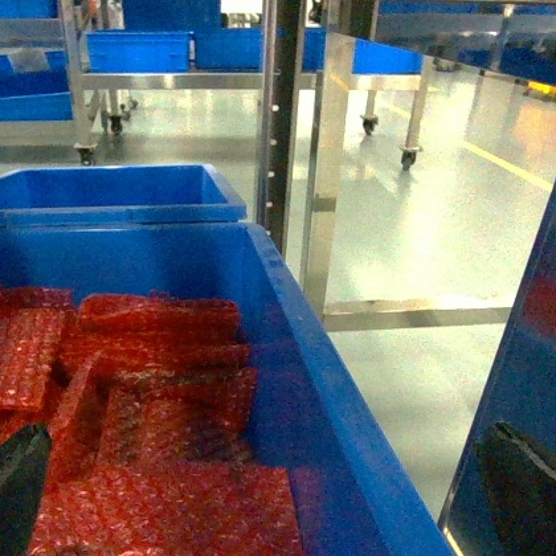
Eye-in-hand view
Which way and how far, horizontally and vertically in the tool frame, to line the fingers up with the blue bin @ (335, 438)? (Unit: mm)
Right: 35 millimeters, down: 67 millimeters
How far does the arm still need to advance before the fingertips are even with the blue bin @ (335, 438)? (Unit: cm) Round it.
Around 7 centimeters
